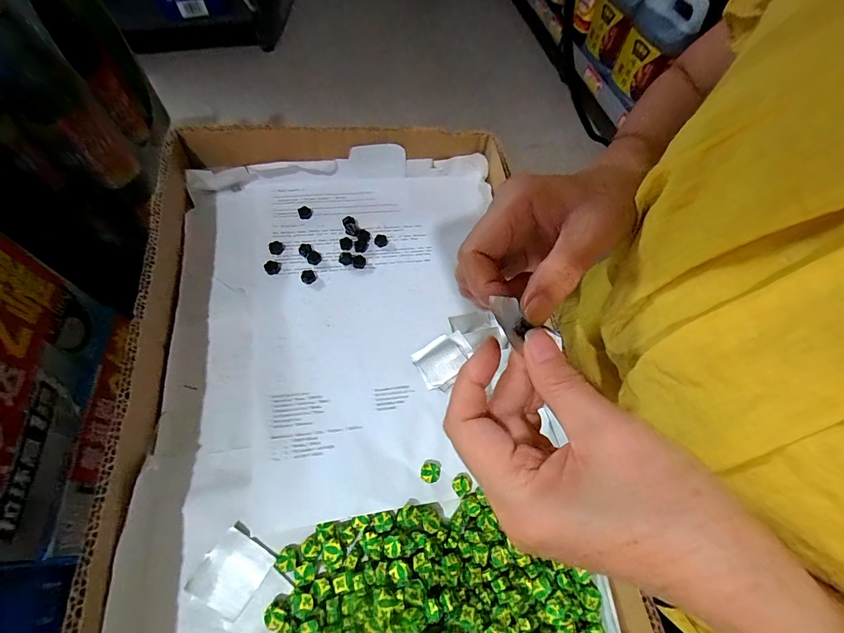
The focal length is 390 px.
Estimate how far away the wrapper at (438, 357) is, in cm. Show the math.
Opposite edges: (421, 376), (470, 344)
Real size ≈ 4.7 cm
Size in the image = √((470 − 421)² + (376 − 344)²) = 59 px
Distance from the camera = focal length × real size / size in the image = 390 × 4.7 / 59 = 31.1 cm
